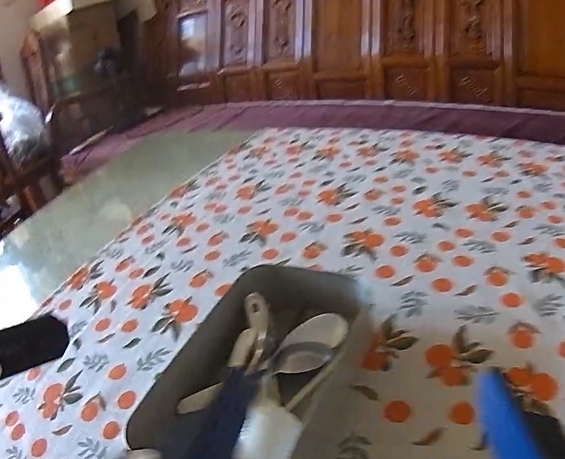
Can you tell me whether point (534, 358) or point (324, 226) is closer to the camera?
point (534, 358)
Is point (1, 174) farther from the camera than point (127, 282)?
Yep.
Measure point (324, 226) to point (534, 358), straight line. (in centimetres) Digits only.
30.5
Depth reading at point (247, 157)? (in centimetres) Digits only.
80.1
